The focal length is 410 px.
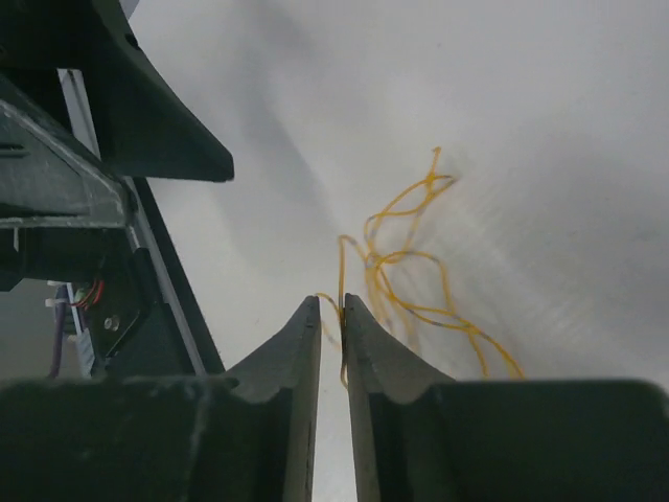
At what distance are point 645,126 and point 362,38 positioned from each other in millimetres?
166

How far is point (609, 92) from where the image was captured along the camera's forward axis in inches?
6.70

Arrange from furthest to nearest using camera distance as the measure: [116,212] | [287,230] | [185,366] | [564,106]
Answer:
[185,366] → [287,230] → [564,106] → [116,212]

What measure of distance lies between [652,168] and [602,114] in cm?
3.1

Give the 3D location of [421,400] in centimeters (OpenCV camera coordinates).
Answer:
(0.8, 1.3, 3.8)

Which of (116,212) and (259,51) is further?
(259,51)

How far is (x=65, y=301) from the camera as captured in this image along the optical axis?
42.9 centimetres

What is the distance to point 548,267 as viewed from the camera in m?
0.172

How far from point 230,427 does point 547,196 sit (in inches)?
6.97

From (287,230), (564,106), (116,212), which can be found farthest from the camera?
(287,230)

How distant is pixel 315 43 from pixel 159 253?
210mm

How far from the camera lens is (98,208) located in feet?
0.416

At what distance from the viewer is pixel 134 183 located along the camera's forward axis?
0.392 metres

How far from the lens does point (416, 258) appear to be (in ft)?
0.683

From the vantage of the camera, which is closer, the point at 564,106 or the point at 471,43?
the point at 564,106

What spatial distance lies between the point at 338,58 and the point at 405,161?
0.095 meters

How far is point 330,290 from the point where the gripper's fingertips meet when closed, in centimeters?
8.6

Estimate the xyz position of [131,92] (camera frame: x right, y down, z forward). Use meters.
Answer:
(-0.095, -0.077, 0.189)

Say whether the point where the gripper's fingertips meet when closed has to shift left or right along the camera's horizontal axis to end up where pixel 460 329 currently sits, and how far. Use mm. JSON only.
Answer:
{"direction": "right", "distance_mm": 60}

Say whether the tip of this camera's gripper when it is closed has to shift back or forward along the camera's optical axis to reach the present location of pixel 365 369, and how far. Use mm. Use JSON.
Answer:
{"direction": "back", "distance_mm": 67}

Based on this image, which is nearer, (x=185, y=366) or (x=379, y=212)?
(x=379, y=212)

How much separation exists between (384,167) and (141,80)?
0.128 metres

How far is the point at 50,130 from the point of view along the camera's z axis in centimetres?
12.3

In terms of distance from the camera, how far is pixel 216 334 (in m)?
0.287

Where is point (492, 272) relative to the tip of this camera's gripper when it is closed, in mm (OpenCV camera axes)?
(73, -10, 36)

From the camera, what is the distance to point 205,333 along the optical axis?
0.965ft

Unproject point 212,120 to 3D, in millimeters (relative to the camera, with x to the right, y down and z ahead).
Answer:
(-100, -111, 332)
